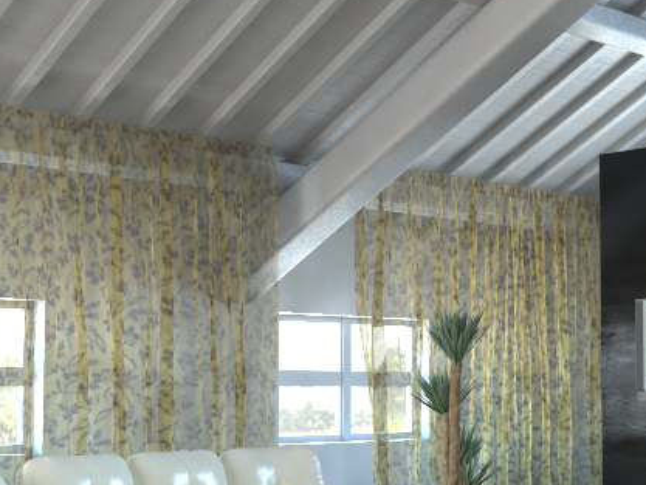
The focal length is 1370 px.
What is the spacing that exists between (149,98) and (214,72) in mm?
406

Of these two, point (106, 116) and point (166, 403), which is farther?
point (166, 403)

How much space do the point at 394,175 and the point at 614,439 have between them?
7.27ft

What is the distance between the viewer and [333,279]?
10035 mm

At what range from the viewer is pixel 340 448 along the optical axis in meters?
9.94

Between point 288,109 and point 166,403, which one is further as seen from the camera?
point 166,403

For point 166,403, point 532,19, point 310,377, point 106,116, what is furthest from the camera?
point 166,403

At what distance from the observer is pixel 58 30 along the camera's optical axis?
7.24 m

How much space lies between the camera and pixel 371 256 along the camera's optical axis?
50.4ft

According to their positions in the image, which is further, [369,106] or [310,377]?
[310,377]

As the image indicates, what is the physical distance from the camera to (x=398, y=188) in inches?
604

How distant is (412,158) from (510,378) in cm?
897

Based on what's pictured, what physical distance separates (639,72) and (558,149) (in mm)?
955

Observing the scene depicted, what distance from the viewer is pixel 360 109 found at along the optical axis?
868cm

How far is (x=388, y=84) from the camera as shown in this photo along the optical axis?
335 inches

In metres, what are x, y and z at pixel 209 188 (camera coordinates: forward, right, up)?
(13.00, -1.04, 0.50)

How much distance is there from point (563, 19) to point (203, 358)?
6945 mm

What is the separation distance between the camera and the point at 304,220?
871cm

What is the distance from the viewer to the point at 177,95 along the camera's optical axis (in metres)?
7.98

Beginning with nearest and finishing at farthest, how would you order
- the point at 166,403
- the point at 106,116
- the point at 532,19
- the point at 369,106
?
the point at 532,19
the point at 106,116
the point at 369,106
the point at 166,403

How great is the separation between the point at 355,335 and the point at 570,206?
7.84m

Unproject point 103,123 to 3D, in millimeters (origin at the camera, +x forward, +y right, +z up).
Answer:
(12909, -2005, 1089)

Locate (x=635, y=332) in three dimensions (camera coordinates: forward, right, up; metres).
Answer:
(8.56, 1.98, -0.57)
